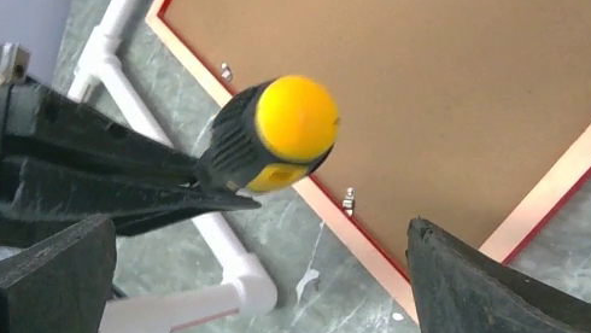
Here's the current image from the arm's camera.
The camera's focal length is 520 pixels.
distance, fingertips to the screwdriver = 0.038 m
